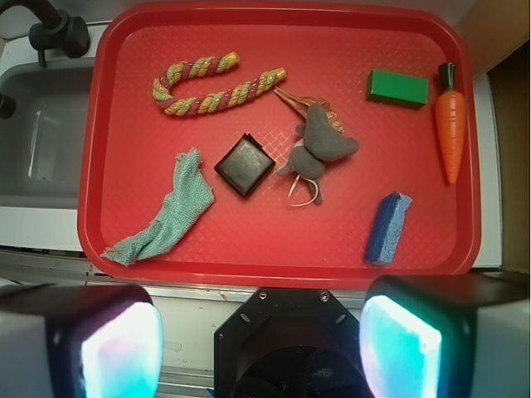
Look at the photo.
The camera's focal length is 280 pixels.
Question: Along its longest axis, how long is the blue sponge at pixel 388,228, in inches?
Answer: 2.9 inches

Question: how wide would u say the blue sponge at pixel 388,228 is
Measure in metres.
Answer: 0.027 metres

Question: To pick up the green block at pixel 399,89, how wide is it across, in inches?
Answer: 1.3 inches

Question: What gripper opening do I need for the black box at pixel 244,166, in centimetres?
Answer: 4.1 centimetres

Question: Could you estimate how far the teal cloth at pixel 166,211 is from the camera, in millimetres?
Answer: 270 millimetres

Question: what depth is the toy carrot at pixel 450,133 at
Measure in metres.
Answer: 0.268 metres

